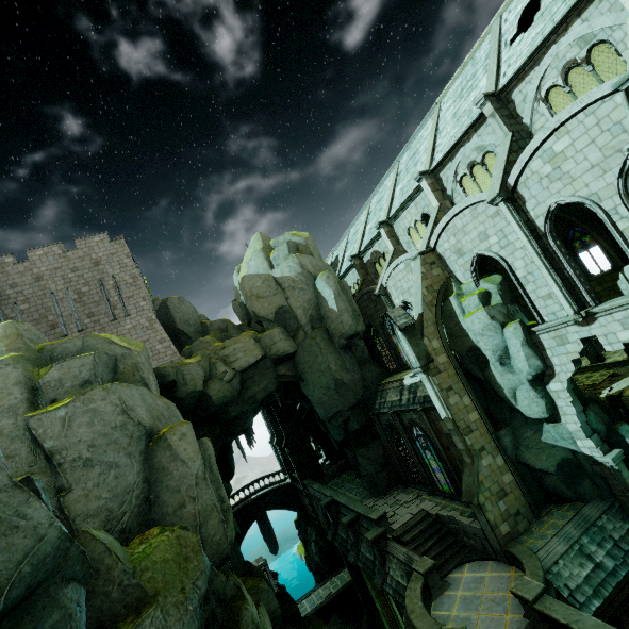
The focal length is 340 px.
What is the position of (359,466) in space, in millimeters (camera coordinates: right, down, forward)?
(3787, 12954, 29284)

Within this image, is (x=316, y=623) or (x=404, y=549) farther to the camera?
(x=316, y=623)

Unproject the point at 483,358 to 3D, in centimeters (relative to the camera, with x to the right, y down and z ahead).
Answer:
(909, 234, 1850)

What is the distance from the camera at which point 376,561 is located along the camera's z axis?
2116 cm

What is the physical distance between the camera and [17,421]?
1216cm

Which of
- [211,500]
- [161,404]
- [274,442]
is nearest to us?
[211,500]

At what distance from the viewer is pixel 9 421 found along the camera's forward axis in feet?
39.6

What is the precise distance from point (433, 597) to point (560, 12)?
26.9 meters

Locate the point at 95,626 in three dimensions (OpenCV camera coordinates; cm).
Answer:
(-521, 739, 811)

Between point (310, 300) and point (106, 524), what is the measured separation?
18.8m

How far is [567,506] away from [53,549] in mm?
21009

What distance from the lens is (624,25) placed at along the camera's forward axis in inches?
514

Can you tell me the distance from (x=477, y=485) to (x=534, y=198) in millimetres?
13582

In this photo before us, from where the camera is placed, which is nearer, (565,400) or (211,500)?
(211,500)

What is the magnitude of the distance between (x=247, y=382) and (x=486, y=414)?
15.9 metres

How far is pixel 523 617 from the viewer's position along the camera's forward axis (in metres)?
13.4

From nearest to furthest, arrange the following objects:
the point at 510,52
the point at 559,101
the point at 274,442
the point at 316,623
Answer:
the point at 510,52
the point at 559,101
the point at 316,623
the point at 274,442

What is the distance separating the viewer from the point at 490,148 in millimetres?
19107

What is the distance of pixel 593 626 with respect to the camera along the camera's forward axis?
36.6 feet

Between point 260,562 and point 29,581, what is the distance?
46554 millimetres

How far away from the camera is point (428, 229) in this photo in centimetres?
2170

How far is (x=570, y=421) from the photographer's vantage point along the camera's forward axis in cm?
1672

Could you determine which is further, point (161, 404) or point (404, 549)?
point (404, 549)
